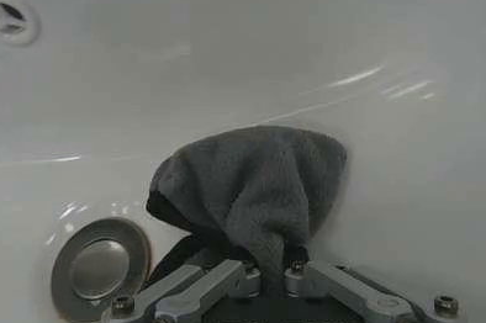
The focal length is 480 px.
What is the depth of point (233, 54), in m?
0.231
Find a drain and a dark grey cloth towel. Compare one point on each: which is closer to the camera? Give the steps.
Drain: pixel (102, 264), depth ≈ 26.9 cm
Dark grey cloth towel: pixel (258, 185), depth ≈ 18.4 cm
Compare the depths: 18.4 < 26.9
Closer to the camera: dark grey cloth towel
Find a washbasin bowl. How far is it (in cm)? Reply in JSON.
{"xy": [428, 6], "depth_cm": 19.9}
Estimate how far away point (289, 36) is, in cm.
22.1
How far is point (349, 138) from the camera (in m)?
0.225
